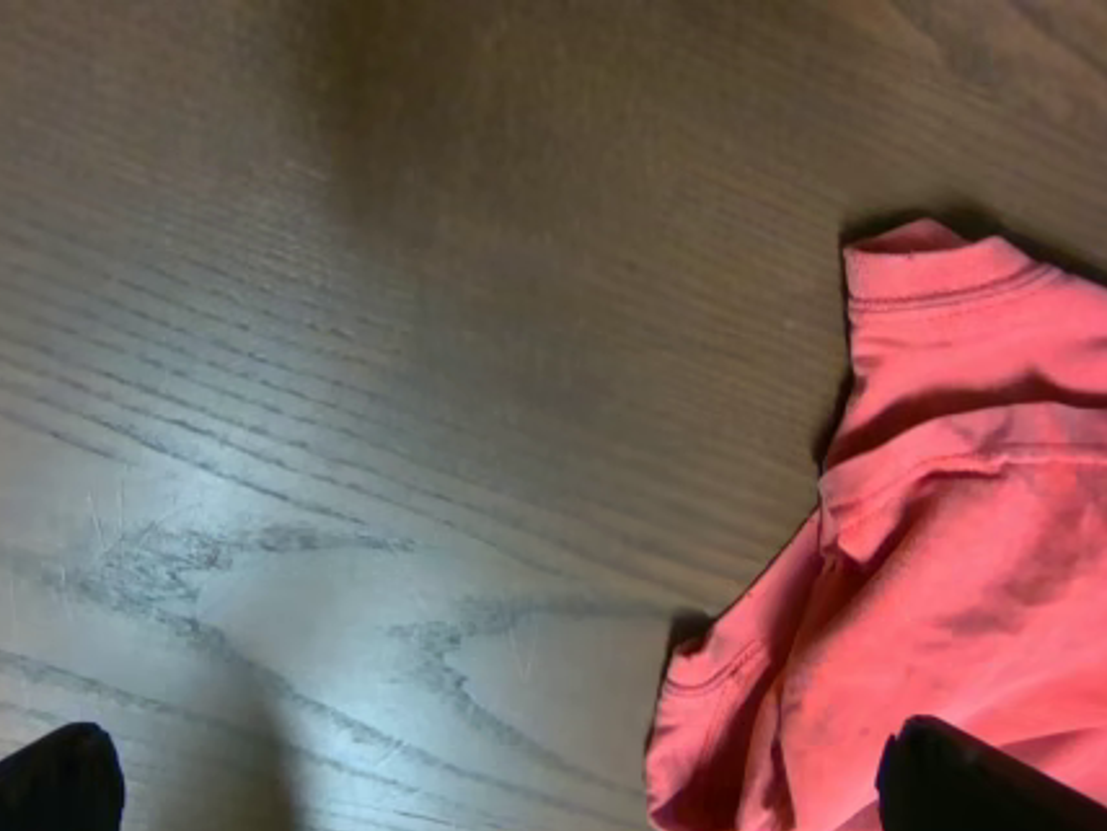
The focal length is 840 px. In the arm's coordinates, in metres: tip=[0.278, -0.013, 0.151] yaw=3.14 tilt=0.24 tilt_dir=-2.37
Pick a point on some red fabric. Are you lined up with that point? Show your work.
Red fabric: pixel (1046, 581)
Going straight down, the gripper lands at: (405, 424)
Offset right in the picture ≈ 0.183 m
Offset up in the picture ≈ -0.042 m
Picture right, in the arm's axes = (cos(yaw), sin(yaw)) = (cos(3.14), sin(3.14)) = (-1.000, 0.002)
Picture up, in the arm's axes = (-sin(yaw), cos(yaw)) = (-0.002, -1.000)
Move = offset right × picture right + offset up × picture up = 0.183 × (-1.000, 0.002) + (-0.042) × (-0.002, -1.000) = (-0.183, 0.042) m
Target = tip + move = (0.278, -0.013) + (-0.183, 0.042) = (0.095, 0.029) m
Distance to move = √((-0.183)² + 0.042²) = 0.188 m
Lined up (within 0.02 m)? 0.188 ≥ 0.02, so no
